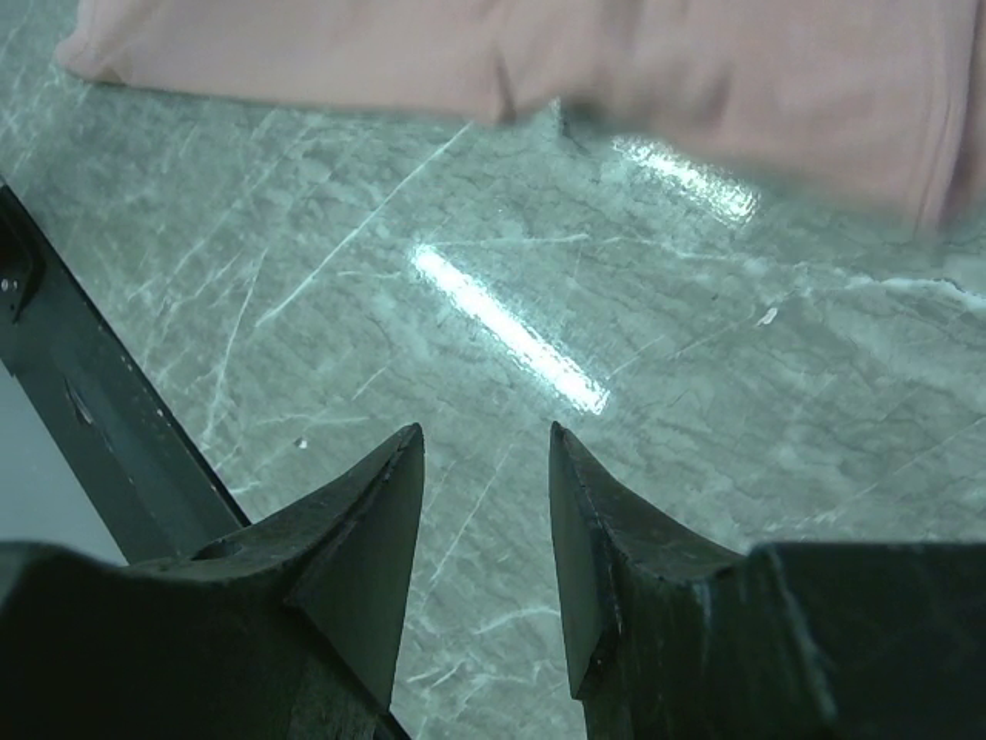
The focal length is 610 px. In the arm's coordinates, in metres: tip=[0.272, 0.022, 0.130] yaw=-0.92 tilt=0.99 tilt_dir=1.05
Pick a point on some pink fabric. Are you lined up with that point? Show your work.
Pink fabric: pixel (854, 99)
Spot straight below the gripper: (641, 412)
Error right in the image ≈ 0.078 m
Error up in the image ≈ 0.112 m
Image right, in the arm's axes = (cos(yaw), sin(yaw)) = (cos(-0.92), sin(-0.92)) = (0.606, -0.796)
Image up, in the arm's axes = (-sin(yaw), cos(yaw)) = (0.796, 0.606)
Move = error right * image right + error up * image up = 0.078 * (0.606, -0.796) + 0.112 * (0.796, 0.606) = (0.136, 0.006) m
New position = tip + move = (0.272, 0.022) + (0.136, 0.006) = (0.408, 0.028) m
Distance to move = sqrt(0.136^2 + 0.006^2) = 0.136 m
Lined up (within 0.02 m)? 0.136 >= 0.02, so no
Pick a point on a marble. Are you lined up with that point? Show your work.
Marble: pixel (319, 278)
Spot straight below the gripper: (641, 412)
Error right in the image ≈ -0.191 m
Error up in the image ≈ 0.070 m
Image right, in the arm's axes = (cos(yaw), sin(yaw)) = (cos(-0.92), sin(-0.92)) = (0.606, -0.796)
Image up, in the arm's axes = (-sin(yaw), cos(yaw)) = (0.796, 0.606)
Move = error right * image right + error up * image up = -0.191 * (0.606, -0.796) + 0.070 * (0.796, 0.606) = (-0.060, 0.194) m
New position = tip + move = (0.272, 0.022) + (-0.060, 0.194) = (0.212, 0.216) m
Distance to move = sqrt((-0.060)^2 + 0.194^2) = 0.203 m
Lined up (within 0.02 m)? 0.203 >= 0.02, so no
